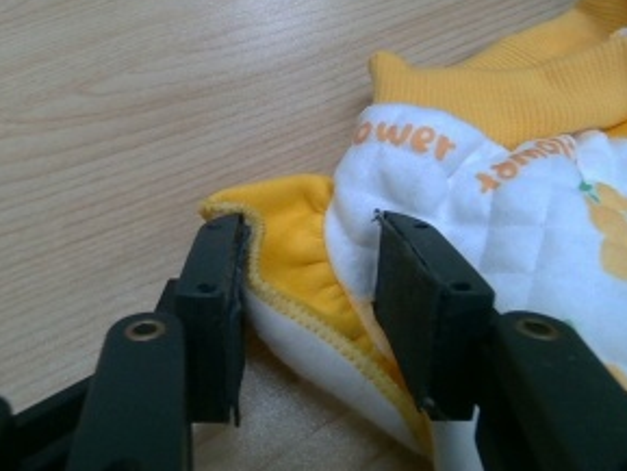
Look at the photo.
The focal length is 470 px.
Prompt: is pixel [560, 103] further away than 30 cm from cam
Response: no

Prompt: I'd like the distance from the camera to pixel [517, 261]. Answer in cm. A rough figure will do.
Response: 9 cm

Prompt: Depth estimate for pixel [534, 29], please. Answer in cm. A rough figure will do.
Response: 15 cm

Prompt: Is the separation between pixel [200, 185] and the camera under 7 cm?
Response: no

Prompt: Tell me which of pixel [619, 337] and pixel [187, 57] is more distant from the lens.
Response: pixel [187, 57]

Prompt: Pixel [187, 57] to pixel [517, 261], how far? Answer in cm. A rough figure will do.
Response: 11 cm

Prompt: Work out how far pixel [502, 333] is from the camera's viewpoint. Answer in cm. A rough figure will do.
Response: 7 cm

